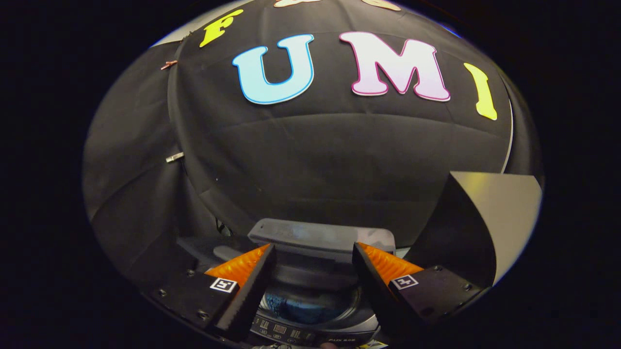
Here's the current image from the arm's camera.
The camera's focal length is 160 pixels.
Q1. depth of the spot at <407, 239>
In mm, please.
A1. 721

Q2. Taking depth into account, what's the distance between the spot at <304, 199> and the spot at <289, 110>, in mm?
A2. 426

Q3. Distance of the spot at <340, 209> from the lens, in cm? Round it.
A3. 68

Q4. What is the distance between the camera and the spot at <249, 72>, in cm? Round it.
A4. 41

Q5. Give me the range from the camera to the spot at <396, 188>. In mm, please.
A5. 566

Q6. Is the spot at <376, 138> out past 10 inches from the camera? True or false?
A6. True

